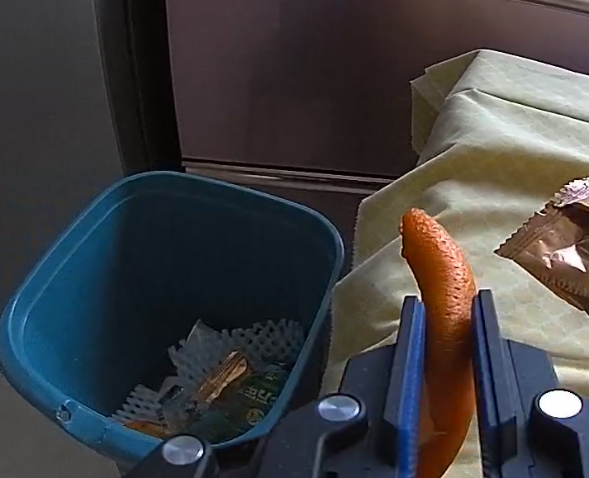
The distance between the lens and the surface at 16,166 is 688 millimeters.
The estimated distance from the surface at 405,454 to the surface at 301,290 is 300 millimeters.
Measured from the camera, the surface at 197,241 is 391 millimeters away.
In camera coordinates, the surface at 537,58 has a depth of 553 millimeters.
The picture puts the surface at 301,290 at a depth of 376 millimeters.
